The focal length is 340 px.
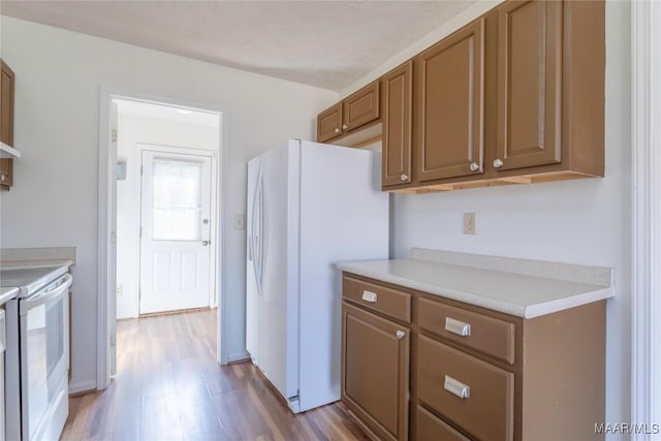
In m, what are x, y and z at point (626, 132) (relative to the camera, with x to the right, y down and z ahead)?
(1.13, -0.34, 1.28)

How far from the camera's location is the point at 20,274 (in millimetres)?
1593

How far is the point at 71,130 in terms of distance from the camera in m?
2.20

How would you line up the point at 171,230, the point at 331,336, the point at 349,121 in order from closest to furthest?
the point at 331,336 → the point at 349,121 → the point at 171,230

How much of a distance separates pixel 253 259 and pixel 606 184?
2.03m

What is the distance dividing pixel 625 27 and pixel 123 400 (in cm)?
322

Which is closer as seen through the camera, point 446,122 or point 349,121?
point 446,122

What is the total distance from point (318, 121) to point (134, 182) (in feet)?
7.75

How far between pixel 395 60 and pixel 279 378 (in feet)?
7.71

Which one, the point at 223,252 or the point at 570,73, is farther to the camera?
the point at 223,252

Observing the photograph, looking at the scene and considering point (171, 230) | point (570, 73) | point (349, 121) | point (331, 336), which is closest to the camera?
point (570, 73)

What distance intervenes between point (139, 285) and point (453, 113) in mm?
3834

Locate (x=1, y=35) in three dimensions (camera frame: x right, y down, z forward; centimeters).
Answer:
(-200, -112, 203)

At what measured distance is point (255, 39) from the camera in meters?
2.26

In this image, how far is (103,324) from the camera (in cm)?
229

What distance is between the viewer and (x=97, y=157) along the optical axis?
2271mm

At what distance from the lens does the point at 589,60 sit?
128cm

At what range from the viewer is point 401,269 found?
1.80 m

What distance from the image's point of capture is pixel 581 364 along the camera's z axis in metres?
1.23

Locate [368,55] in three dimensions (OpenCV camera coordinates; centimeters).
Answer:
(28, -122, 247)

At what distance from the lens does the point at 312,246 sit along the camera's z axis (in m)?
2.05

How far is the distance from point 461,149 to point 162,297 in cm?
380

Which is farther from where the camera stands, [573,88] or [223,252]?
[223,252]
